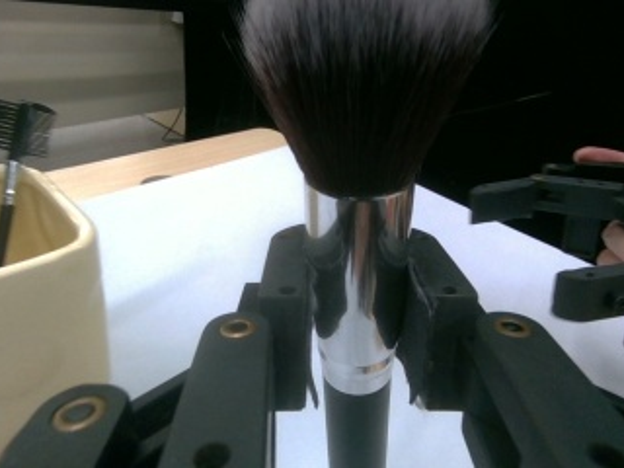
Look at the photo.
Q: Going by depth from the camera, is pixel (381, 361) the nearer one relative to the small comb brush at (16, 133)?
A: Yep.
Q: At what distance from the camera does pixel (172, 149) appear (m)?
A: 0.539
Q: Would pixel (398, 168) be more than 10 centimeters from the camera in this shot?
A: Nope.
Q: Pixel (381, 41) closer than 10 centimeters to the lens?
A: Yep.
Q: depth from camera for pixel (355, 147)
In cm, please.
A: 7.1
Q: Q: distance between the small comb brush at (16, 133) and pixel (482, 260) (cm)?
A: 38.8
